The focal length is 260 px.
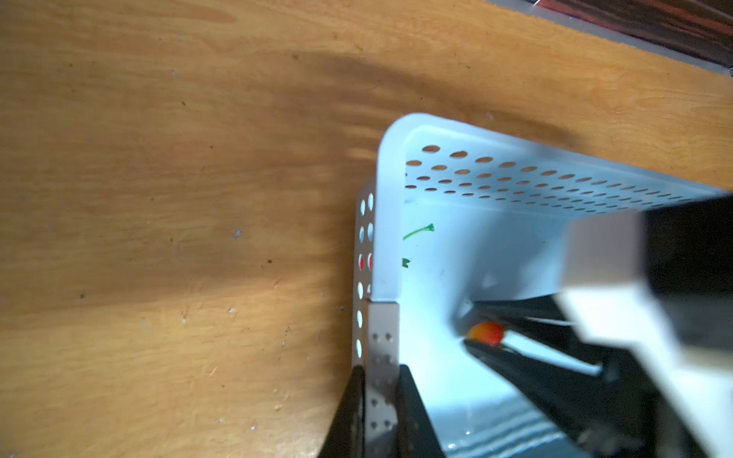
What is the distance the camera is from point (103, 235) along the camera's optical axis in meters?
0.134

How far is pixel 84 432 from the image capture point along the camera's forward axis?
0.125 meters

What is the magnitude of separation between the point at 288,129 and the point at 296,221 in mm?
59

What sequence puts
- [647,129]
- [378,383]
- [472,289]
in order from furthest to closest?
[647,129], [472,289], [378,383]

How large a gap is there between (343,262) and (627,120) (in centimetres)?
39.4

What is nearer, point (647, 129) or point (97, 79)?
point (97, 79)

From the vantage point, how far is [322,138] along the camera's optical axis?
0.180 metres

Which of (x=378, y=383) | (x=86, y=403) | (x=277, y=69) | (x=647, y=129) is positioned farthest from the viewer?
(x=647, y=129)

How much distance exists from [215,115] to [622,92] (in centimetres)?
45.1

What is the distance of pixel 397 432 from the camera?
0.255 feet

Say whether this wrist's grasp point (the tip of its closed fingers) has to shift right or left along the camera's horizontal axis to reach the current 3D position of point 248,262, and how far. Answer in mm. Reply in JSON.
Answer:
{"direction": "left", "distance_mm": 74}

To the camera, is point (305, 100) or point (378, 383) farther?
point (305, 100)

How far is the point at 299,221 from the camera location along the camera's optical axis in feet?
0.552

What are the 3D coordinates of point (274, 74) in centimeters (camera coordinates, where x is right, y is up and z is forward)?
(-6.5, 9.9, 17.4)

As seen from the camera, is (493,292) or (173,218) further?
(493,292)

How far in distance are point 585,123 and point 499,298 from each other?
23.0cm

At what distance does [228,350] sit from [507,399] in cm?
20.2

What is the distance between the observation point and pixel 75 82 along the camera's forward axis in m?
0.138

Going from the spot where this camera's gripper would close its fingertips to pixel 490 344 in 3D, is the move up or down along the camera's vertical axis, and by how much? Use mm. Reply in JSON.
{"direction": "down", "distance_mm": 21}

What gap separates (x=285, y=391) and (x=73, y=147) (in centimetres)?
17.0

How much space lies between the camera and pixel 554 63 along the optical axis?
10.97 inches

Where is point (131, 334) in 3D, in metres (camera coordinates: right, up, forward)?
(-0.126, -0.052, 0.134)

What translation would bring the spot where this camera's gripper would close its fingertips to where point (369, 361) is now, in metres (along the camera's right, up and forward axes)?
(-0.001, 0.011, -0.013)

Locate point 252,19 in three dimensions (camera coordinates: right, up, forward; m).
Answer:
(-0.080, 0.133, 0.173)

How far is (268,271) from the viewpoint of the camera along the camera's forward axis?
159 millimetres

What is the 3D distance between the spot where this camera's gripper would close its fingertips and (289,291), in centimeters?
8.5

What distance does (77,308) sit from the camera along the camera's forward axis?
0.421ft
